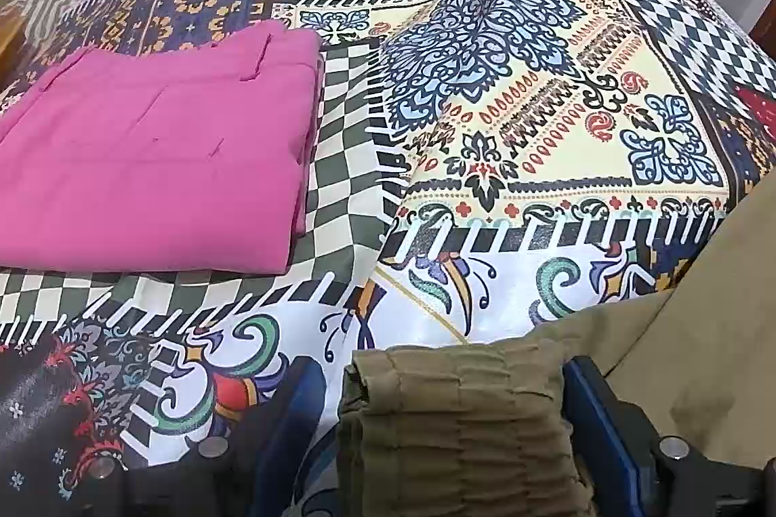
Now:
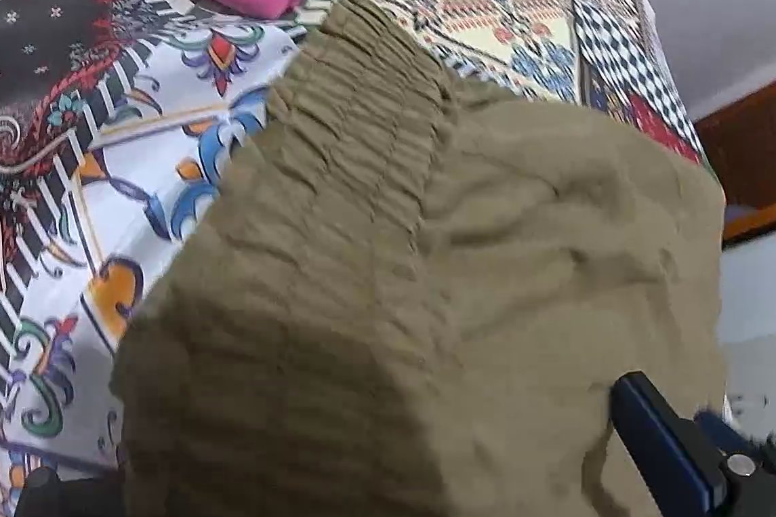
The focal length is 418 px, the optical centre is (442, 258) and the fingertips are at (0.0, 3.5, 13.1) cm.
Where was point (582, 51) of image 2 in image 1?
[685, 81]
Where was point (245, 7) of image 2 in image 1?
[237, 267]
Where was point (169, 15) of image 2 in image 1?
[148, 329]
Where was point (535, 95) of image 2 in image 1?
[679, 207]
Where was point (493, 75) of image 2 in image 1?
[620, 216]
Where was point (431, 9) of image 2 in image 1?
[490, 156]
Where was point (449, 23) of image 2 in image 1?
[525, 158]
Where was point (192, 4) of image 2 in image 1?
[170, 286]
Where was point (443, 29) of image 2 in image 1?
[523, 175]
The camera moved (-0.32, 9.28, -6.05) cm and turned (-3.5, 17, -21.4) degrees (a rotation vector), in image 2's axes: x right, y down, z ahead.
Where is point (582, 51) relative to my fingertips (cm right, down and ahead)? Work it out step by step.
In image 1: (685, 81)
Lens distortion: too large to triangulate
Depth: about 27.2 cm
Right of the camera: about 10.5 cm
Down from the camera: about -15.5 cm
Offset = (right, down, depth) - fingertips = (10.5, -15.5, 27.2) - (0.0, 3.5, 13.1) = (10.5, -19.0, 14.1) cm
Between the fingers? no
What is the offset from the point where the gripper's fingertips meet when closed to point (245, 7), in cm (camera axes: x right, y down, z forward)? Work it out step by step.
In image 1: (237, 267)
Lens distortion: too large to triangulate
Depth: about 17.0 cm
Right of the camera: about -10.2 cm
Down from the camera: about -13.0 cm
Offset = (right, down, depth) - fingertips = (-10.2, -13.0, 17.0) - (0.0, 3.5, 13.1) = (-10.2, -16.5, 3.9) cm
Between the fingers? no
